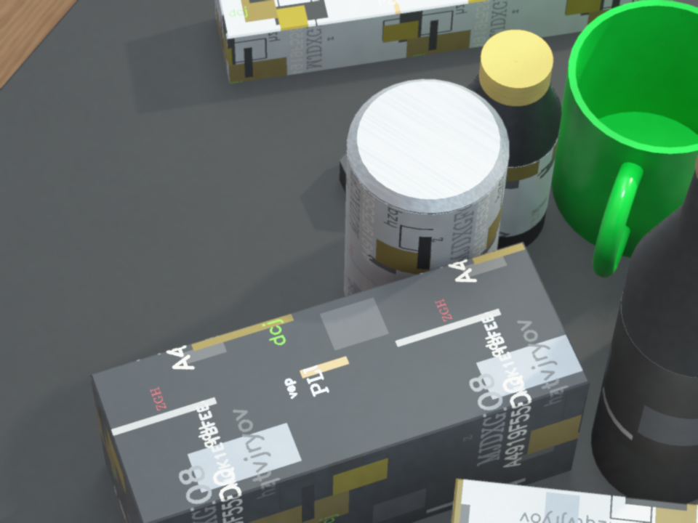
The camera sees point <246, 28> at a depth of 106.1 cm.
Depth-wise, the mug located at <640, 104> exceeds point <176, 432> by 17.2 cm.
The nearer to the camera, of point <425, 41> and the box located at <352, 404>, is the box located at <352, 404>.
